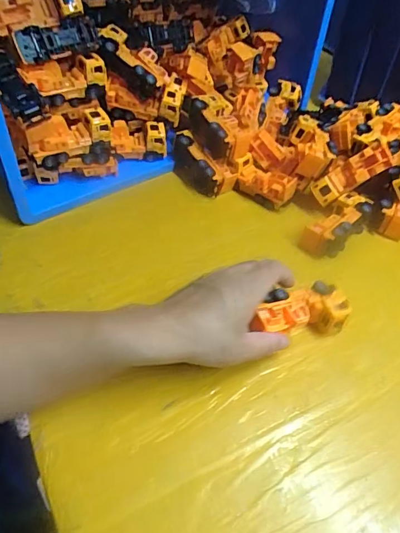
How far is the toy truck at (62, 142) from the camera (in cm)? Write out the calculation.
Edges: (27, 149), (110, 122)
True size ≈ 10.4 cm
Size in the image = √((110 - 27)² + (149 - 122)²) = 87 px
Focal length ≈ 430 px
Distance = focal length · true size / size in the image = 430 · 10.4 / 87 = 51.4 cm
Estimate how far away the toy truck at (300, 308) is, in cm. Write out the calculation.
Edges: (257, 308), (350, 312)
True size ≈ 9.4 cm
Size in the image = √((350 - 257)² + (312 - 308)²) = 93 px
Distance = focal length · true size / size in the image = 430 · 9.4 / 93 = 43.5 cm
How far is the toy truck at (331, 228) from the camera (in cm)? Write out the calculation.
Edges: (306, 253), (369, 199)
True size ≈ 10.3 cm
Size in the image = √((369 - 306)² + (253 - 199)²) = 83 px
Distance = focal length · true size / size in the image = 430 · 10.3 / 83 = 53.4 cm
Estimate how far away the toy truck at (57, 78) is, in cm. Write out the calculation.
Edges: (18, 73), (107, 77)
True size ≈ 10.9 cm
Size in the image = √((107 - 18)² + (77 - 73)²) = 89 px
Distance = focal length · true size / size in the image = 430 · 10.9 / 89 = 52.7 cm
